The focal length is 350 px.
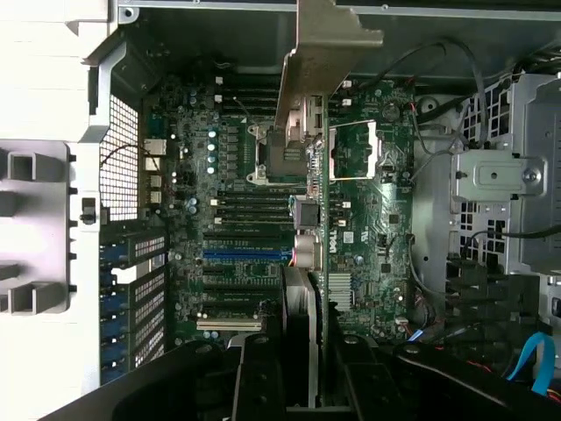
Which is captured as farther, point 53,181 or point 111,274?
point 53,181

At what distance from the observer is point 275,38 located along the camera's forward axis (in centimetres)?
31.0

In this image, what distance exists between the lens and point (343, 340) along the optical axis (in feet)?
0.366

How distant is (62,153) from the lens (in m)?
0.412

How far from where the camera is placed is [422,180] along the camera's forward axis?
1.356 ft

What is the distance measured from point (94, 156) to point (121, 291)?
115 millimetres

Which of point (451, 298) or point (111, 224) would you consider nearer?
point (111, 224)

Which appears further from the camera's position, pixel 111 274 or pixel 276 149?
pixel 276 149

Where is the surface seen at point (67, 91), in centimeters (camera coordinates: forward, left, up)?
(41.4, 25.6, 14.9)

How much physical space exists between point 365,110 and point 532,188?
188 millimetres

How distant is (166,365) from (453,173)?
0.321 metres

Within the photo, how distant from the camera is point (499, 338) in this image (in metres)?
0.332

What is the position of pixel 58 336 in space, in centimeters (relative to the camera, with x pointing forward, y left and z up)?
(42.1, 27.3, -15.0)

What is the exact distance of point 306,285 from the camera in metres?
0.130

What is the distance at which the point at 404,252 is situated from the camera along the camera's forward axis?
0.407 meters

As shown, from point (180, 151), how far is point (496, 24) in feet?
1.063

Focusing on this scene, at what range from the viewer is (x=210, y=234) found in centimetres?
39.8

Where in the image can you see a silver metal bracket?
(326, 53)
